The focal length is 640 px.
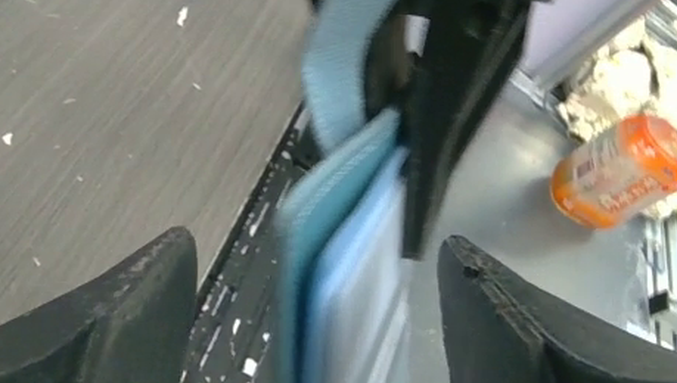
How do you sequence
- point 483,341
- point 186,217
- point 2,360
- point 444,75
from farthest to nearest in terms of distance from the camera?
point 186,217, point 444,75, point 483,341, point 2,360

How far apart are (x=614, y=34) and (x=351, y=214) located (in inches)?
32.52

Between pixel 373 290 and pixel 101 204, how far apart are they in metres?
0.405

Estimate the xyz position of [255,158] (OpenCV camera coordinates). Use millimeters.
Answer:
(-80, -32, 613)

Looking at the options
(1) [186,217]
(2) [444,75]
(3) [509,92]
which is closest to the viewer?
(2) [444,75]

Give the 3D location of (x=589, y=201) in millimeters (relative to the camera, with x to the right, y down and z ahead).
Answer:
(303, 11, 778)

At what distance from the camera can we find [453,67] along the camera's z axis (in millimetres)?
151

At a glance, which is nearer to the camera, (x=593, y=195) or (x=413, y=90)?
(x=413, y=90)

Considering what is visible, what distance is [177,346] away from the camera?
0.415 feet

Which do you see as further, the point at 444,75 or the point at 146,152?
the point at 146,152

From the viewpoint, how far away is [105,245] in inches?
19.51

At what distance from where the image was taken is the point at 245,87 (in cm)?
65.1

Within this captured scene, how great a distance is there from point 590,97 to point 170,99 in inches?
23.58

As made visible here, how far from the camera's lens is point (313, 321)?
0.402 feet

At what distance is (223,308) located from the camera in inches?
20.49

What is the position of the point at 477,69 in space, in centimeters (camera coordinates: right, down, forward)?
(3.3, -2.9, 15.0)

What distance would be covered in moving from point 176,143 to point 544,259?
1.465 ft

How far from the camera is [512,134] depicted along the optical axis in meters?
0.846

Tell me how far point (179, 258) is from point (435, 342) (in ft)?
1.701

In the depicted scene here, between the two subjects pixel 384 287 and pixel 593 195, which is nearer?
pixel 384 287

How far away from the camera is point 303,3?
2.517 feet

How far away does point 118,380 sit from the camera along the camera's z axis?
9.1 cm

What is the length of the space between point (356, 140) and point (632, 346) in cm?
7.8
